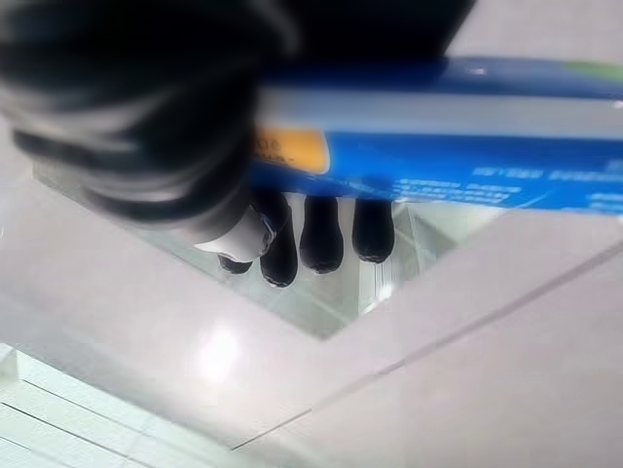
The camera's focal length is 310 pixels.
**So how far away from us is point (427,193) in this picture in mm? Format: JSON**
{"estimate_mm": 84}

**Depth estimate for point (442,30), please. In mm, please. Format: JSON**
{"estimate_mm": 64}

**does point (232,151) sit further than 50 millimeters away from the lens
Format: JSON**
{"estimate": true}

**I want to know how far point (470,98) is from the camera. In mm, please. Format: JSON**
{"estimate_mm": 64}

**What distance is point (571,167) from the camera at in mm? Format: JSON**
{"estimate_mm": 67}

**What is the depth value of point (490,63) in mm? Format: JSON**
{"estimate_mm": 67}

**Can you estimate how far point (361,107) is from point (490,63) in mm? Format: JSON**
{"estimate_mm": 28}

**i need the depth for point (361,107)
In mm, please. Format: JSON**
{"estimate_mm": 70}

